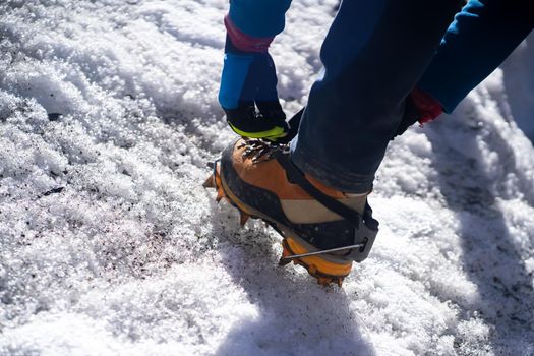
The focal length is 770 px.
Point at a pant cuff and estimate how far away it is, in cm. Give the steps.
Pixel: (330, 171)
Opposite edges: (291, 153), (370, 190)
Span in pixels = sqrt((370 - 291)**2 + (190 - 153)**2) = 87 px
Physical span ~ 14.1 cm
Depth = focal length * physical span / span in pixels = 770 * 14.1 / 87 = 124.8 cm
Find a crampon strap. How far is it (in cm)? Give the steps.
Pixel: (338, 208)
Opposite edges: (274, 152), (372, 243)
Span in pixels = sqrt((372 - 274)**2 + (243 - 152)**2) = 134 px
Physical span ~ 22.4 cm
Depth = focal length * physical span / span in pixels = 770 * 22.4 / 134 = 128.7 cm
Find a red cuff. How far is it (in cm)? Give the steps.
Pixel: (246, 39)
Opposite edges: (225, 25), (267, 49)
Span in pixels = sqrt((267 - 225)**2 + (49 - 25)**2) = 48 px
Physical span ~ 8.1 cm
Depth = focal length * physical span / span in pixels = 770 * 8.1 / 48 = 129.9 cm
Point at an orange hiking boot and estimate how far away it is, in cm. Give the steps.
Pixel: (296, 208)
Opposite edges: (223, 155), (363, 258)
Span in pixels = sqrt((363 - 223)**2 + (258 - 155)**2) = 174 px
Physical span ~ 29.4 cm
Depth = focal length * physical span / span in pixels = 770 * 29.4 / 174 = 130.1 cm
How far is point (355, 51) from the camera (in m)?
1.120
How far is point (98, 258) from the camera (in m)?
1.228
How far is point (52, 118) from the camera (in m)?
1.436
